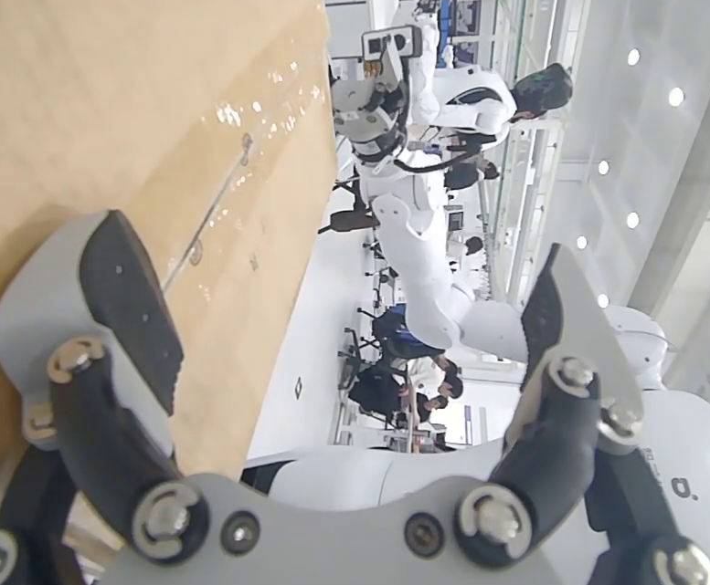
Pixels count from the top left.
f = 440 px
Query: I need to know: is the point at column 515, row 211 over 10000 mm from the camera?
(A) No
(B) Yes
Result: A
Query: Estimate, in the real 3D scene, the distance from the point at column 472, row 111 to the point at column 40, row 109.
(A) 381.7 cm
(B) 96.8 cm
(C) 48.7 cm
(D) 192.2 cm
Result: D
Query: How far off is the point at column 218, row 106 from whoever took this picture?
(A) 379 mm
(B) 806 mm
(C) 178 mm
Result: C
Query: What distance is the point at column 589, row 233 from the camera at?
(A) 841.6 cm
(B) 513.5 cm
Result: A
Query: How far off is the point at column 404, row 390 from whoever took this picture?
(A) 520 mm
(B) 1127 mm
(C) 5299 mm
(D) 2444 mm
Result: C
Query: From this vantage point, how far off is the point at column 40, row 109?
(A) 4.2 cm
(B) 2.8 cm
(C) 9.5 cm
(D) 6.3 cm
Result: C
